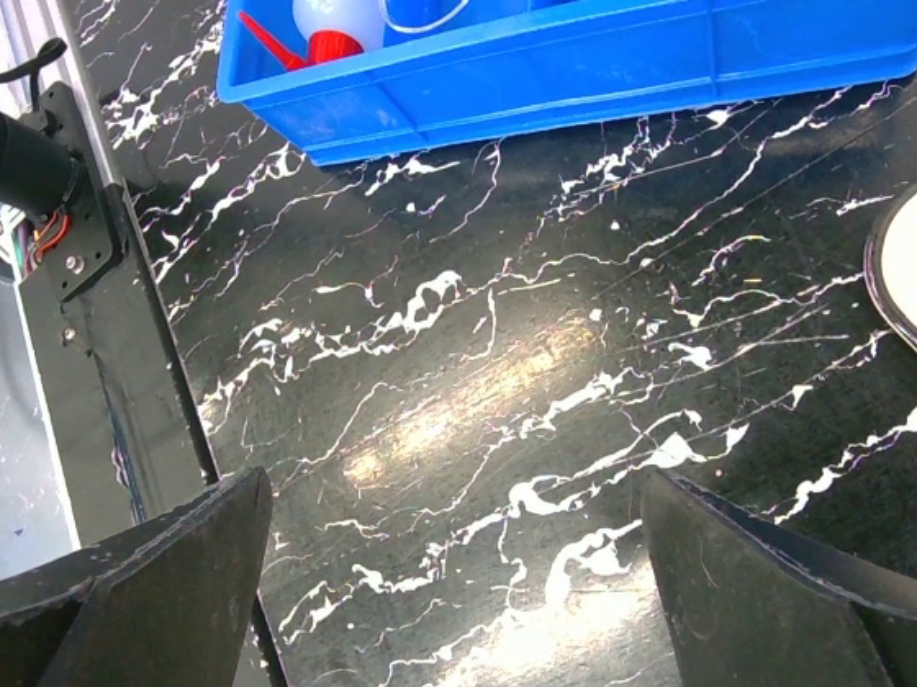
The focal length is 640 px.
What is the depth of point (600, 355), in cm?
32.9
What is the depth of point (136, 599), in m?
0.088
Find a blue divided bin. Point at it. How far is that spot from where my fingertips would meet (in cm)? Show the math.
Where the fingertips would meet: pixel (454, 483), depth ≈ 14.9 cm
Blue divided bin: pixel (573, 61), depth ≈ 30.3 cm
Ahead = object depth - fingertip depth = 30.3 - 14.9 = 15.4 cm
Right of the fingertips ≈ 5.5 cm
Down from the fingertips ≈ -18.0 cm
Straight-line distance = √(ahead² + right² + down²) = √(15.4² + 5.5² + (-18.0)²) = 24.3 cm
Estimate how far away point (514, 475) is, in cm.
33.7
